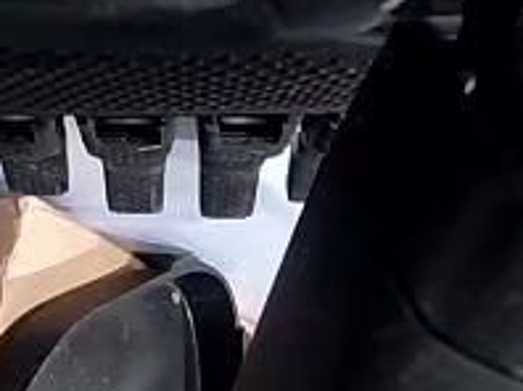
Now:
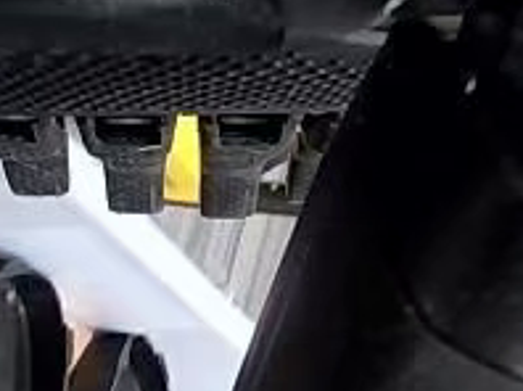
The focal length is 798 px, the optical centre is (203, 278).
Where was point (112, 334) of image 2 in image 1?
hidden
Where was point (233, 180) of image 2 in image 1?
on the gripper
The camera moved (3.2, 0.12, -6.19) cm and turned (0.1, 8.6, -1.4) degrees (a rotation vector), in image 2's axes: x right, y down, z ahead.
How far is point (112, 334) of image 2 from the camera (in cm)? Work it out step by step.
In image 1: hidden, so can't triangulate
Estimated depth ≈ 43.3 cm
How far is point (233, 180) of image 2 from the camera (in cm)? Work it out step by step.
In image 1: it moves with the camera, so can't triangulate
Estimated depth ≈ 14.5 cm
